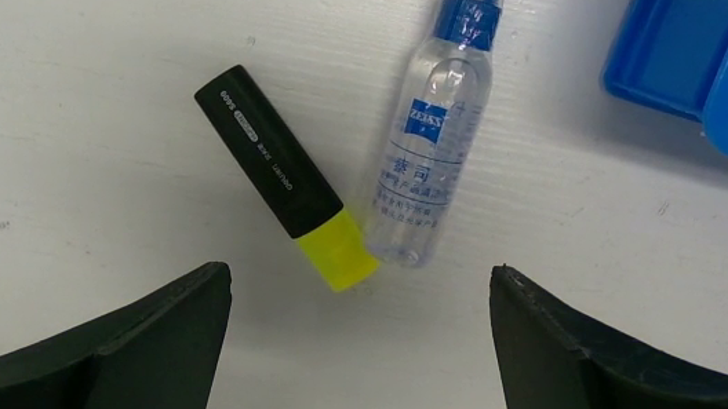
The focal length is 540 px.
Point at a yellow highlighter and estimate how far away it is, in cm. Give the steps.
Position in the image: (264, 145)
Opposite edges: (215, 78), (360, 281)
Apparent span = sqrt((360 - 215)**2 + (281 - 78)**2) = 249 px
Real span ~ 10.5 cm
Distance = focal length * real span / apparent span = 540 * 10.5 / 249 = 22.8 cm
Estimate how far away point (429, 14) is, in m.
0.22
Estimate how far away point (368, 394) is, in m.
0.29
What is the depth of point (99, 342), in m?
0.09
